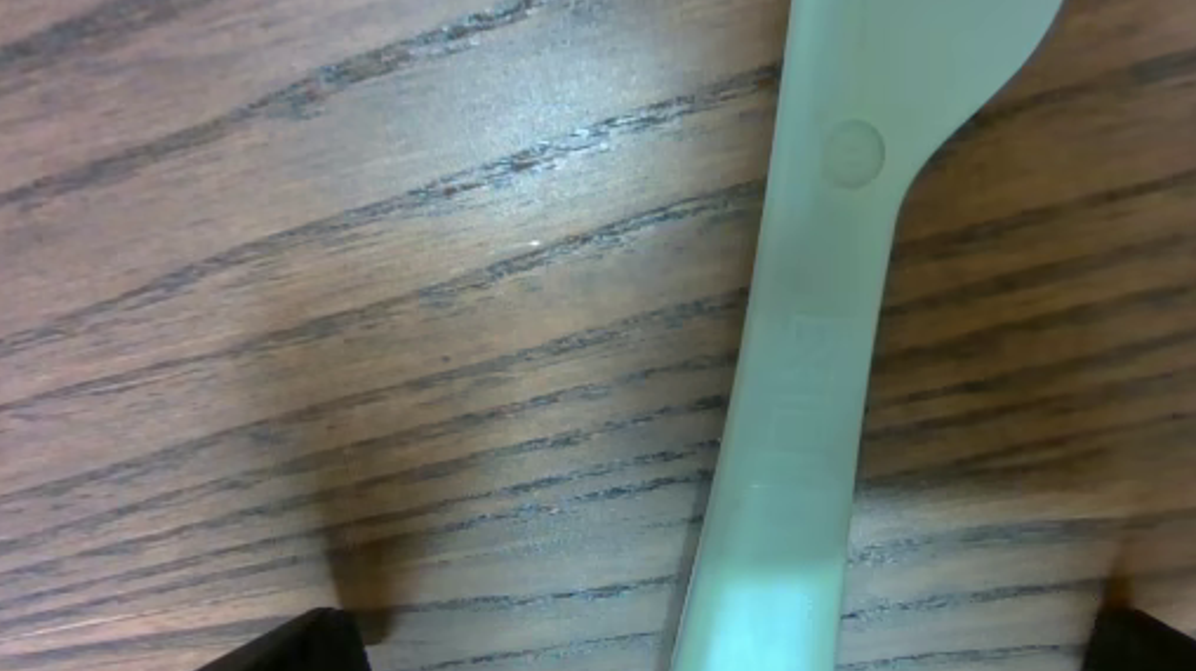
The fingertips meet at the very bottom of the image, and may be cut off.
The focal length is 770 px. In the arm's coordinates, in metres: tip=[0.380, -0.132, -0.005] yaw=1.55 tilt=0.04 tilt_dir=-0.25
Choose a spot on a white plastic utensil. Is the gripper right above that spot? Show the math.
White plastic utensil: pixel (917, 24)
Where the gripper would land: (712, 653)
Error right in the picture ~ 0.018 m
Error up in the picture ~ 0.071 m
Picture right, in the arm's axes = (cos(yaw), sin(yaw)) = (cos(1.55), sin(1.55)) = (0.021, 1.000)
Picture up, in the arm's axes = (-sin(yaw), cos(yaw)) = (-1.000, 0.021)
Move = error right * picture right + error up * picture up = 0.018 * (0.021, 1.000) + 0.071 * (-1.000, 0.021) = (-0.071, 0.019) m
Target = tip + move = (0.380, -0.132) + (-0.071, 0.019) = (0.309, -0.113) m
Length of the move = sqrt((-0.071)**2 + 0.019**2) = 0.073 m
Lined up (within 0.02 m)? 0.073 >= 0.02, so no
